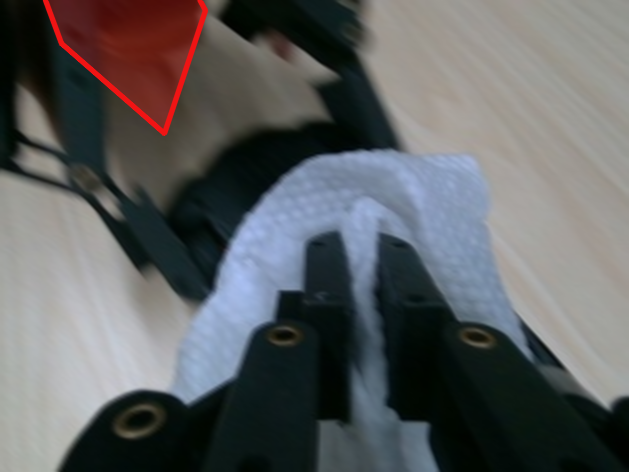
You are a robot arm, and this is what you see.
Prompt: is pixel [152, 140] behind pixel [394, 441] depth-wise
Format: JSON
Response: {"answer": true}

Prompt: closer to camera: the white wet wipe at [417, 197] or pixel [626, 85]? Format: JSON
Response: {"answer": "white wet wipe at [417, 197]"}

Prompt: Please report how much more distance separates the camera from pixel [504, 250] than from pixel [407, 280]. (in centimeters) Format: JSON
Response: {"answer_cm": 8.4}

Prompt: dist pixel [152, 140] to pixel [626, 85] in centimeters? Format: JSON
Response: {"answer_cm": 22.9}

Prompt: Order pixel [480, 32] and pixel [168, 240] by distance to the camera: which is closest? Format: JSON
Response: {"answer": "pixel [168, 240]"}

